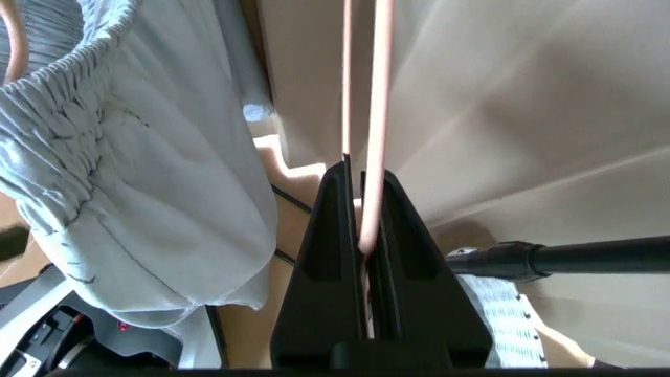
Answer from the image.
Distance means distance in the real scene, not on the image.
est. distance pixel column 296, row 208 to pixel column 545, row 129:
78 cm
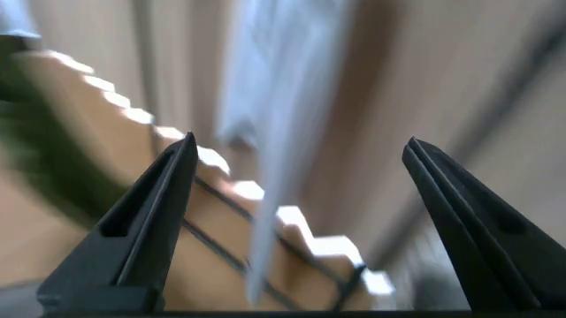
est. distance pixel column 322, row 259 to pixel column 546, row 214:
58 cm
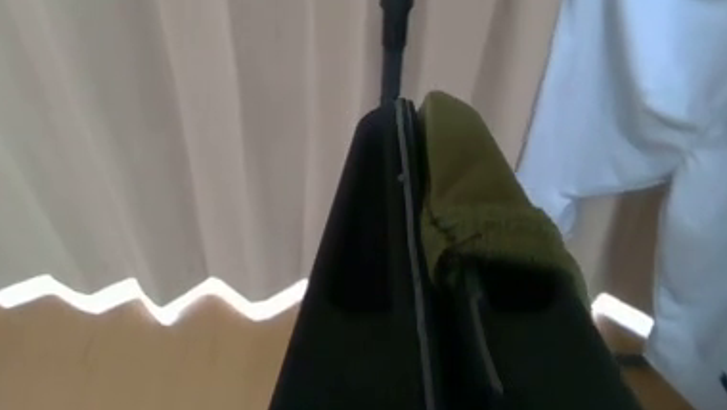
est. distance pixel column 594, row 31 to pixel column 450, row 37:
21 cm
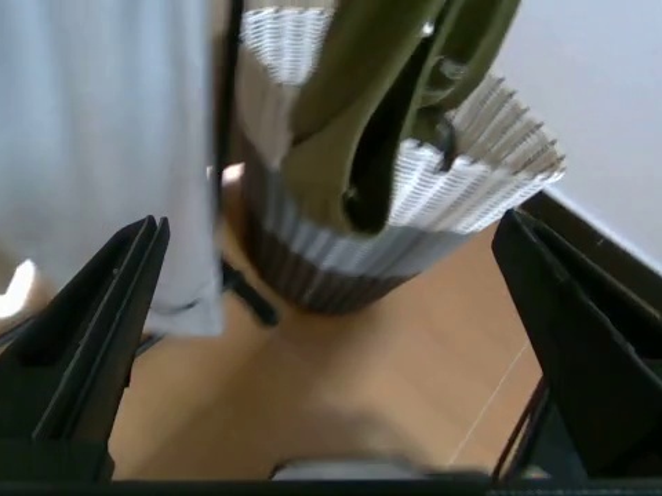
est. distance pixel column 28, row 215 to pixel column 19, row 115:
14 cm
